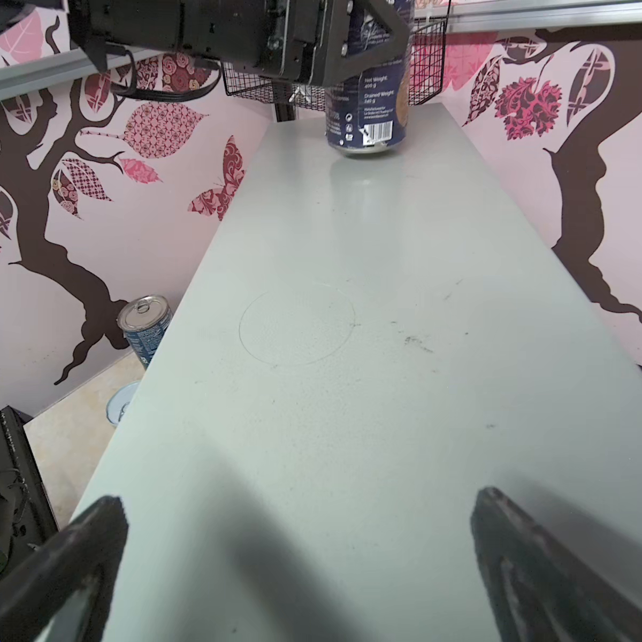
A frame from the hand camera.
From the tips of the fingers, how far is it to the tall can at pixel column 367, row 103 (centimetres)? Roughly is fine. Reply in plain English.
About 28 centimeters.
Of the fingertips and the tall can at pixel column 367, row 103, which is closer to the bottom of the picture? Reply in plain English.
The fingertips are nearer the bottom of the picture than the tall can at pixel column 367, row 103.
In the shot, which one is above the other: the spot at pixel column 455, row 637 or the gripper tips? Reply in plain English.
The gripper tips appear above the spot at pixel column 455, row 637 in the shot.
